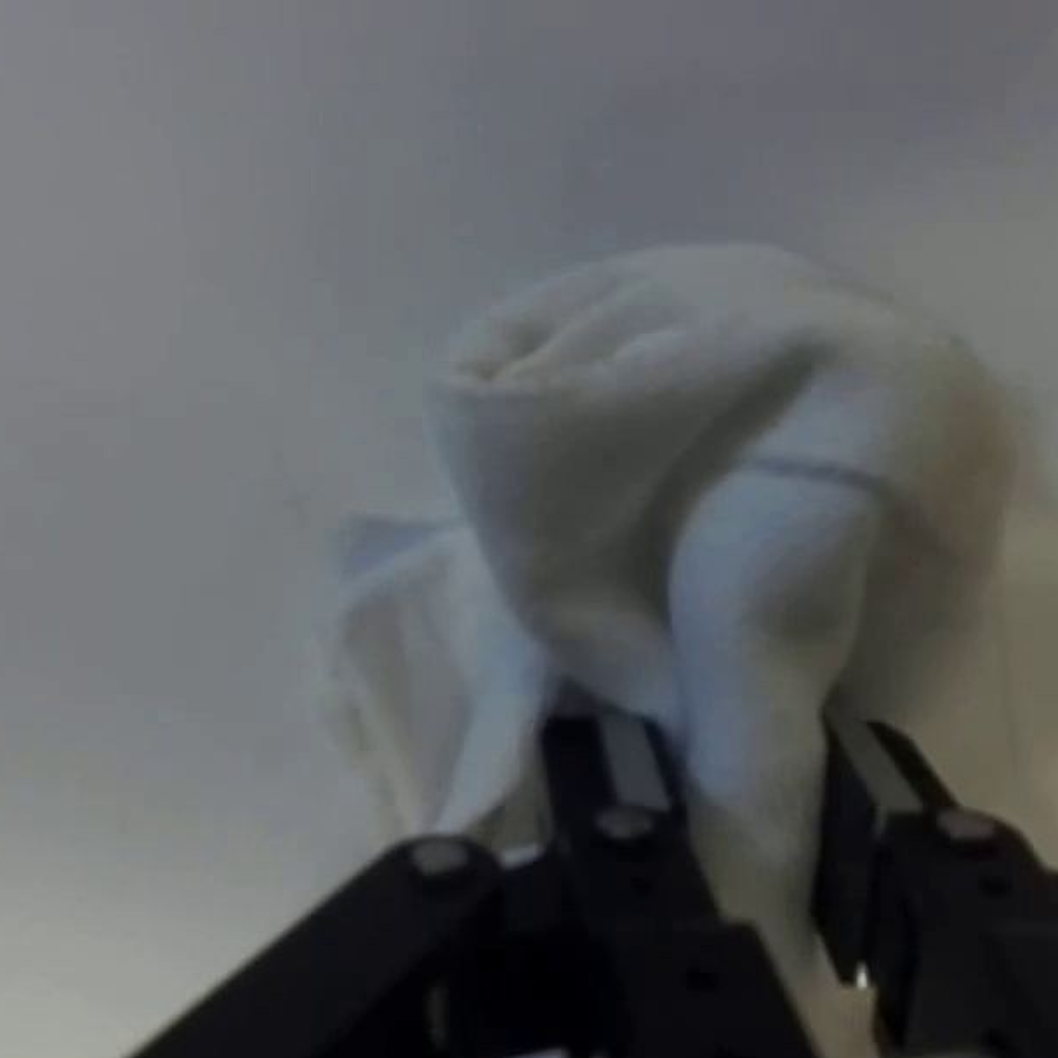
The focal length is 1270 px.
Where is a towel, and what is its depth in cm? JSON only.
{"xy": [721, 431], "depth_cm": 15.3}
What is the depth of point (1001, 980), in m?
0.102
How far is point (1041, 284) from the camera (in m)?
0.173
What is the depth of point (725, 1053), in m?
0.090
